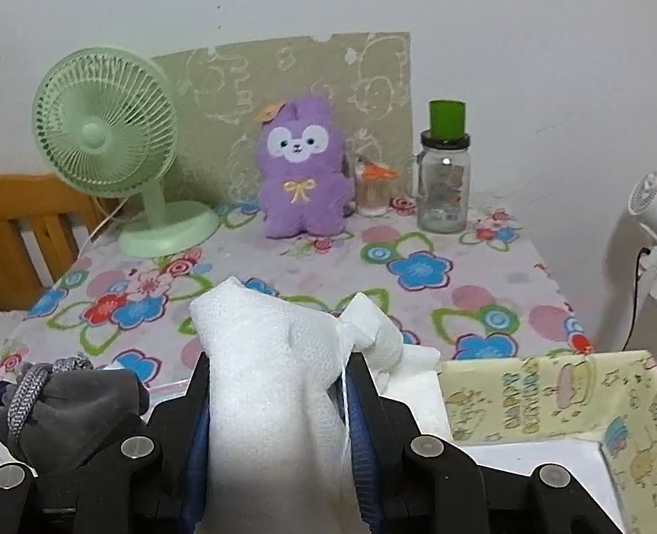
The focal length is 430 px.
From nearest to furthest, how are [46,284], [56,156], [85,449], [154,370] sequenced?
[85,449], [154,370], [56,156], [46,284]

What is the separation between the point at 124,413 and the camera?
13.0cm

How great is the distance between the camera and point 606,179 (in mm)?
704

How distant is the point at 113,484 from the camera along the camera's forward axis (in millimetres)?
62

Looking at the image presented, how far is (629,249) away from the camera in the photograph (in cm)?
77.7

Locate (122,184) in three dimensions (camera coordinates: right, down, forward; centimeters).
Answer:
(-28.2, -11.4, 53.5)

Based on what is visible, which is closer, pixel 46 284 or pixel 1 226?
pixel 1 226

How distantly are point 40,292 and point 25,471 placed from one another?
3.473ft

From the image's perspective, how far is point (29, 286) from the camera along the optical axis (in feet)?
2.86

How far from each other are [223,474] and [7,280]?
1.10 metres

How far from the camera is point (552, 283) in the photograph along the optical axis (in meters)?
0.50

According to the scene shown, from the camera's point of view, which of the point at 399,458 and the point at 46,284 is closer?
the point at 399,458

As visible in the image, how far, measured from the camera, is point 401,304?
490mm

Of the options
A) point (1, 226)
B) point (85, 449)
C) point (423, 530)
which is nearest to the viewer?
point (423, 530)

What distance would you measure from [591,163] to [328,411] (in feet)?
2.67

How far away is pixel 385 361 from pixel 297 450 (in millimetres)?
51

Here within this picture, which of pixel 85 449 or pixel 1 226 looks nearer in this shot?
pixel 85 449

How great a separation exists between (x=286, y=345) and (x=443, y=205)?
0.54 metres

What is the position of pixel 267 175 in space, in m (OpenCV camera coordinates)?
(-0.091, -0.137, 0.633)

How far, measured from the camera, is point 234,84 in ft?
2.16

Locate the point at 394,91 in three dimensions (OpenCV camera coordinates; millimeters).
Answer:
(113, -285, 657)

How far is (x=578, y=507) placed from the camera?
5.8cm

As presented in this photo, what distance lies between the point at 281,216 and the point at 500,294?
327 mm
